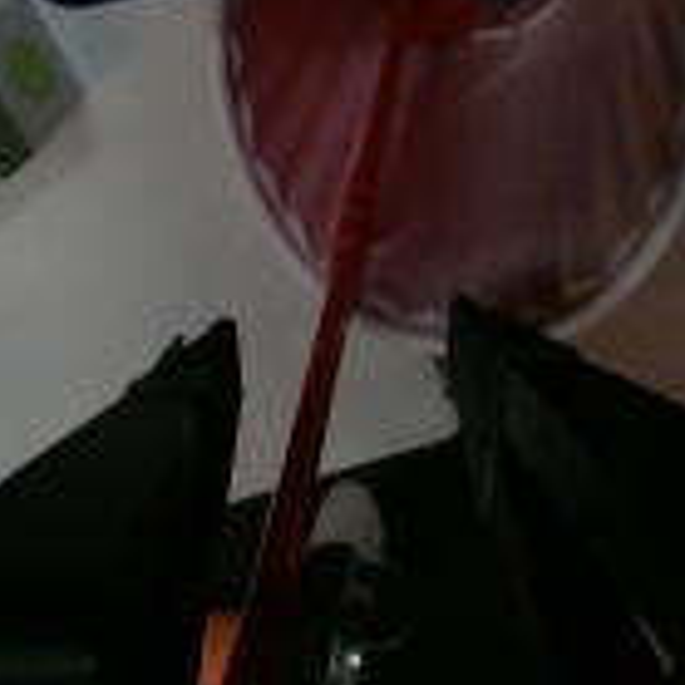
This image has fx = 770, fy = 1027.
How far away does the spot at (x=317, y=189) sit from the point where this was shot? approx. 199 millimeters
How far away does the spot at (x=229, y=564) sit from the point where this was shot? approx. 432 millimeters
How far away does the spot at (x=529, y=199) sit from the point where this was shot? approx. 203 millimeters
How far away does the spot at (x=514, y=179) sit from the point where this was shot? approx. 211 millimeters
How far away does the spot at (x=618, y=258) sit from the point where this was shot? approx. 168 millimeters
How far away does the spot at (x=2, y=239) sit from the point where this was shot? approx. 358 millimeters
How far away does the spot at (x=61, y=322) sit from the point where this was shot? approx. 374 millimeters
